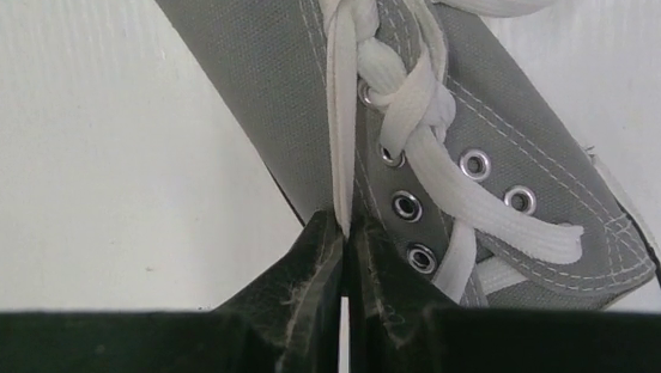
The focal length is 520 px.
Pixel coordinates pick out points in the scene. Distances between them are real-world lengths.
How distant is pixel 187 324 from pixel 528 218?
111mm

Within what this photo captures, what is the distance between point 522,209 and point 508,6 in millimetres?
68

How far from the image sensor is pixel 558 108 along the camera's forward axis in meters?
0.169

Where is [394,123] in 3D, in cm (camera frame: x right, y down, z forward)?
(1.6, -1.5, 12.3)

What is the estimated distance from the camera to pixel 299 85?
0.130 meters

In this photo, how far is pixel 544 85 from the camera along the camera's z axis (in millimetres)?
168

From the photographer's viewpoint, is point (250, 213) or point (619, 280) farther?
point (250, 213)

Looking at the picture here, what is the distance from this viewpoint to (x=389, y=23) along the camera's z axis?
12.0cm

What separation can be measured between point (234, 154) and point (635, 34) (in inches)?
5.55

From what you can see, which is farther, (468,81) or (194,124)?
(194,124)

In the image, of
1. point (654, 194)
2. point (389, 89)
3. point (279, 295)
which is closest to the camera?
point (279, 295)

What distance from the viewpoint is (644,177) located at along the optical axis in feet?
0.565

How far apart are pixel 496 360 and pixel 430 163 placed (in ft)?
0.317

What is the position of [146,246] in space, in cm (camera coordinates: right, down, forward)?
(-7.0, 2.3, 20.1)

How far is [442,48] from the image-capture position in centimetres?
11.9

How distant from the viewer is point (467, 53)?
0.419 ft

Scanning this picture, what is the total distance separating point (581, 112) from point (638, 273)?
5.7cm

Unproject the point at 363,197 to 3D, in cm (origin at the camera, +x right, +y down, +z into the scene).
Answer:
(0.9, 0.3, 13.6)

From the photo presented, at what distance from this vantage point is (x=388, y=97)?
0.122 metres

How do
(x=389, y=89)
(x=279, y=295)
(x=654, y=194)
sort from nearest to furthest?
1. (x=279, y=295)
2. (x=389, y=89)
3. (x=654, y=194)

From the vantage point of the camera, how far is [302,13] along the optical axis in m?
0.122
